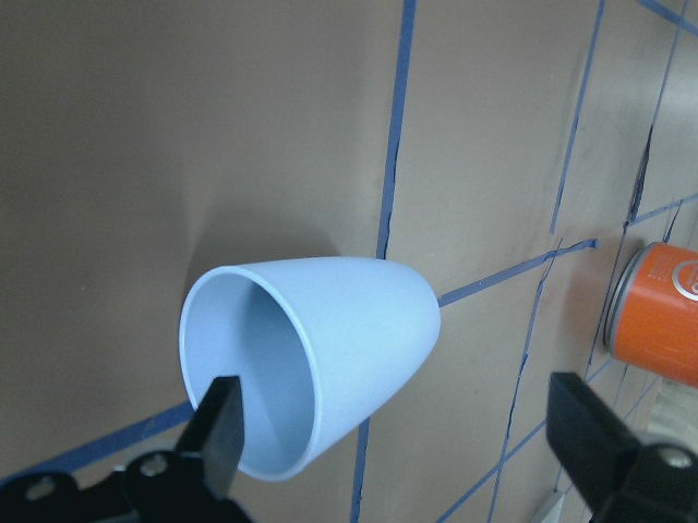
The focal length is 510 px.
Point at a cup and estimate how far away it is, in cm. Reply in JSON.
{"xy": [323, 337], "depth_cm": 16.6}
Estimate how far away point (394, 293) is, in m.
0.213
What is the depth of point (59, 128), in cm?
15.5
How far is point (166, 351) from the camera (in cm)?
20.7
